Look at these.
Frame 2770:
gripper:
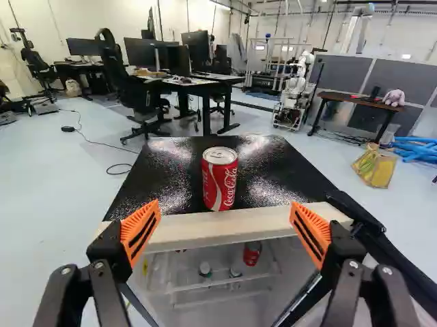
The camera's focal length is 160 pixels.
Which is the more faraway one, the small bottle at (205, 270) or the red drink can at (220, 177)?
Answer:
the small bottle
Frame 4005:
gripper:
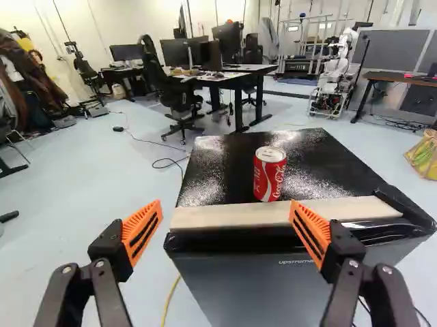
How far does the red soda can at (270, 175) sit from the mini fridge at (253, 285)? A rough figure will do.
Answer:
267 millimeters
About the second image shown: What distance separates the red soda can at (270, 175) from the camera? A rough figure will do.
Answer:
296 millimeters
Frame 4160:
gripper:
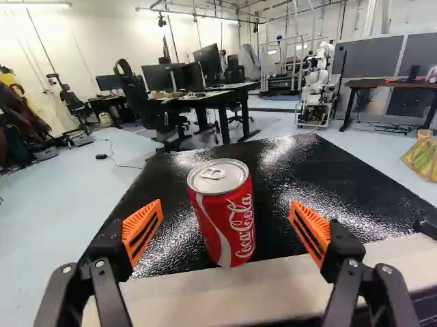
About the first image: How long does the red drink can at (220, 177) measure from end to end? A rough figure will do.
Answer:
112 millimeters
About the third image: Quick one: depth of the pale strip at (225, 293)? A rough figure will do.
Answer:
153 millimeters
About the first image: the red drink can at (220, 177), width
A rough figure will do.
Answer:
56 millimeters
